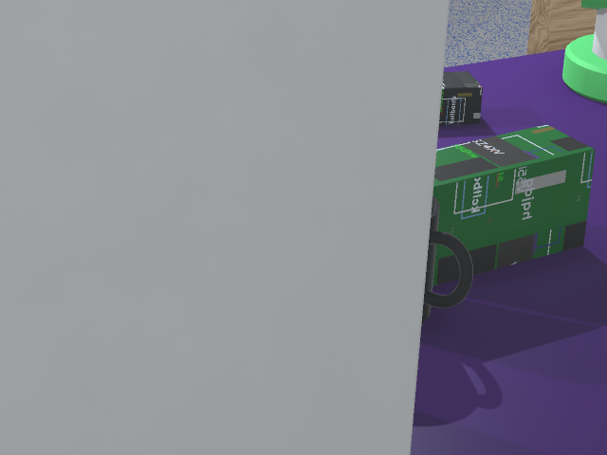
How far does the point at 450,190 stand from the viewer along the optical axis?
1.541 meters

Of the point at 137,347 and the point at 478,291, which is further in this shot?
the point at 478,291

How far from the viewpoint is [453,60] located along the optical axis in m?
4.135

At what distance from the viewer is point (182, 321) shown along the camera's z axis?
3.517ft

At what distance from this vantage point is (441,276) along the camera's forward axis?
1571 mm

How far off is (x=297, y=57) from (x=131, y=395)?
20.4 cm

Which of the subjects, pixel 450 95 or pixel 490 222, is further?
pixel 450 95

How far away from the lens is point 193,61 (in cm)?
101.0

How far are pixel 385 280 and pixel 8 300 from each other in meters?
0.226

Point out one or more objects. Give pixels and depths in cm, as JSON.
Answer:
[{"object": "box", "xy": [511, 198], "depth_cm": 158.3}]

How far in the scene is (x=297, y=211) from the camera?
107.9 cm

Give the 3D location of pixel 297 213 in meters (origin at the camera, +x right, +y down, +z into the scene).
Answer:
(-0.003, -0.007, 1.079)

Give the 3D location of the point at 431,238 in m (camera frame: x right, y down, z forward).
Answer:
(0.094, 0.008, 1.479)

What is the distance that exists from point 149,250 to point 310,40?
0.138 meters

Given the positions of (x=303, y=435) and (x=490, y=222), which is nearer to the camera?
(x=303, y=435)

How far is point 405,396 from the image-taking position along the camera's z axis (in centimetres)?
116.9

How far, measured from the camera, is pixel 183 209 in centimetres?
104.3

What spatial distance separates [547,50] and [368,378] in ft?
8.233
